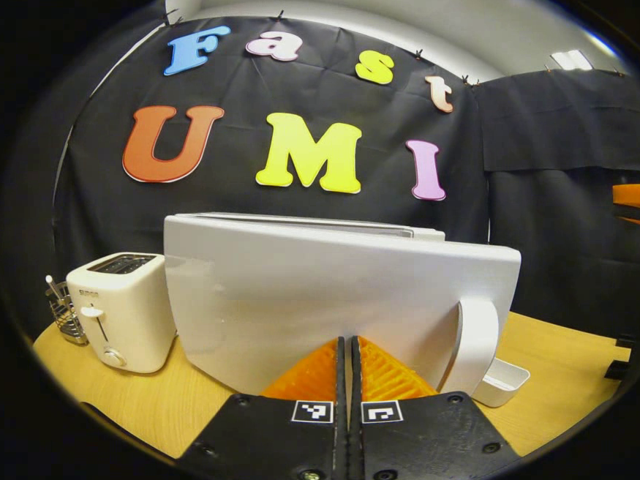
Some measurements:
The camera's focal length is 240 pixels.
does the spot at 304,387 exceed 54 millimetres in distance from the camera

Yes

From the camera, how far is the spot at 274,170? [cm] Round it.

Around 67 centimetres.

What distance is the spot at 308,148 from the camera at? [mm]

701 millimetres.

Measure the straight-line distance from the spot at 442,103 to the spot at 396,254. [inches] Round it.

My estimate is 46 inches.

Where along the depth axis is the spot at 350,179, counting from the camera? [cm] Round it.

The spot at 350,179 sits about 74 centimetres away.

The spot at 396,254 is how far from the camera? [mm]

Approximately 132 millimetres.

